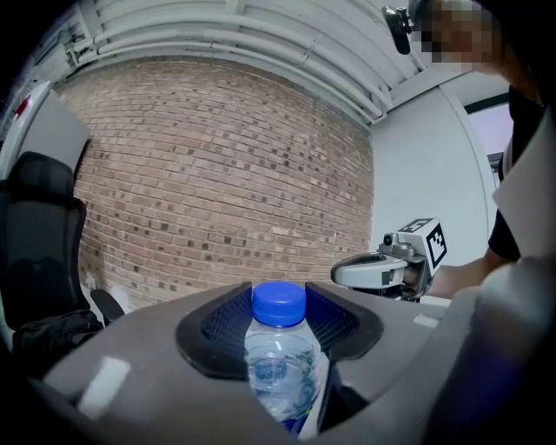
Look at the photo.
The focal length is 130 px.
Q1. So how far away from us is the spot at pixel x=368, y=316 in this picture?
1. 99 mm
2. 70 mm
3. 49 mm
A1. 3

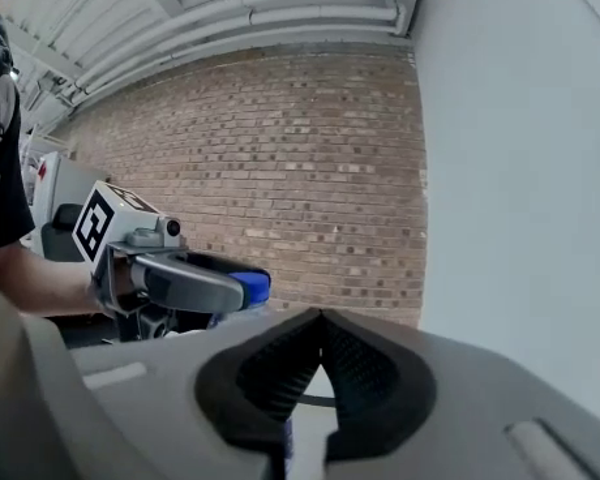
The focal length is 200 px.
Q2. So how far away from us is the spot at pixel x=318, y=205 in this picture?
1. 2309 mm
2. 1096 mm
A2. 2

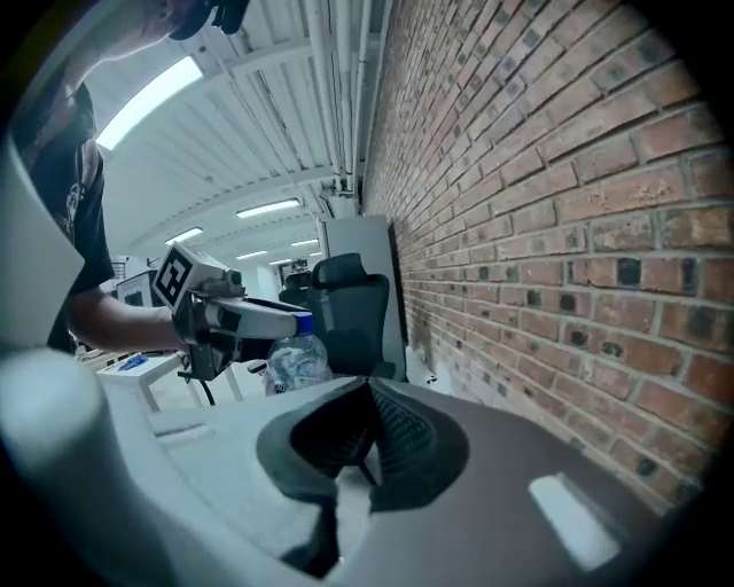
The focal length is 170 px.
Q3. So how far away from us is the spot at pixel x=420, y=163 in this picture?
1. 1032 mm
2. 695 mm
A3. 2

